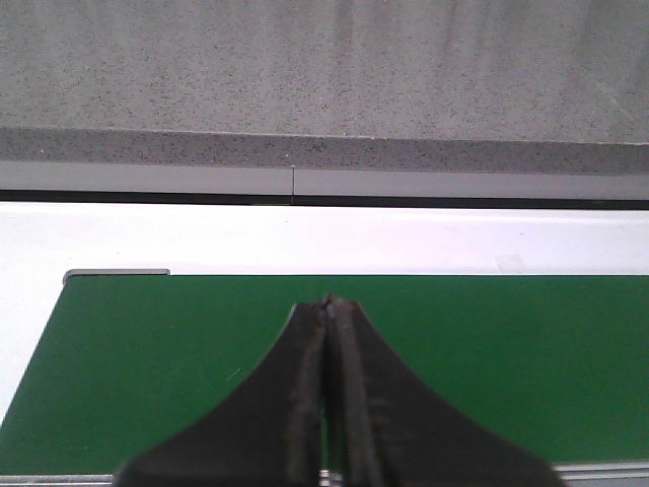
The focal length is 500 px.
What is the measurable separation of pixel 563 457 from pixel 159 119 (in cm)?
44.3

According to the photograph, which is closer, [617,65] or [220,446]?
[220,446]

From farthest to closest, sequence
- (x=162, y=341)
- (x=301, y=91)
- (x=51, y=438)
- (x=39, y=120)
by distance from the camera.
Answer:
(x=301, y=91), (x=39, y=120), (x=162, y=341), (x=51, y=438)

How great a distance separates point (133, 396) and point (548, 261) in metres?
0.412

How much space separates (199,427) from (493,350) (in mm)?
321

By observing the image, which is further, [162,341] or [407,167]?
[407,167]

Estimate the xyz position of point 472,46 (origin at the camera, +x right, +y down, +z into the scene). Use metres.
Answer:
(0.204, -0.243, 0.695)

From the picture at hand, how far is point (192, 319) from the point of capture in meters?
0.357

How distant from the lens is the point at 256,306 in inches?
14.49

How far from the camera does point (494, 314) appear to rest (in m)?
0.375

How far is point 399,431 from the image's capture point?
2.61 inches

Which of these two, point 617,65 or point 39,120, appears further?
point 617,65

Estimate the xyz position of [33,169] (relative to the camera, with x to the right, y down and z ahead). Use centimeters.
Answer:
(-30.6, -5.3, 52.6)

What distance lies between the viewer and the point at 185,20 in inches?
27.67

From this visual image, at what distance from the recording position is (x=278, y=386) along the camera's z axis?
0.079 metres

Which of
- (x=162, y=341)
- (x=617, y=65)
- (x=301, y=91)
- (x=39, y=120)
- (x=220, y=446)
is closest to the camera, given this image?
(x=220, y=446)

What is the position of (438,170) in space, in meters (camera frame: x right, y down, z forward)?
(0.122, -0.054, 0.538)

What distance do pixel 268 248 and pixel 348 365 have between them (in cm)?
42.8

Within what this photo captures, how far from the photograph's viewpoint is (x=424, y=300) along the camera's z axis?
380 millimetres

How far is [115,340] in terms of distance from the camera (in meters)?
0.341

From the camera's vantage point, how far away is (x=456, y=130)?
521 millimetres

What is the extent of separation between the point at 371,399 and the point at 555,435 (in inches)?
11.25

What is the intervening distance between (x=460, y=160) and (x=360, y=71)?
0.595 ft
